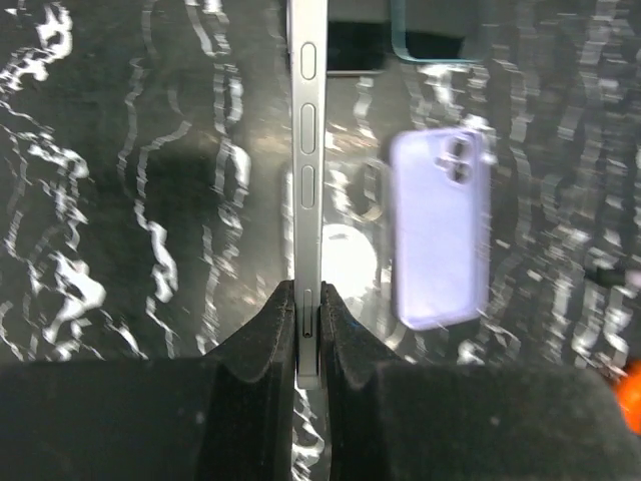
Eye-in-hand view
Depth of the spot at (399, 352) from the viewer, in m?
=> 0.323 m
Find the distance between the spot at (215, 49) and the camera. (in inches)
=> 9.6 in
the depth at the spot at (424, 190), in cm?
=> 29.8 cm
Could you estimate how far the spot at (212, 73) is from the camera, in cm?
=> 24.6 cm
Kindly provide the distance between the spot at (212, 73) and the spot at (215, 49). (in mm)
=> 15 mm
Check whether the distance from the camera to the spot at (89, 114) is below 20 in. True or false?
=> true
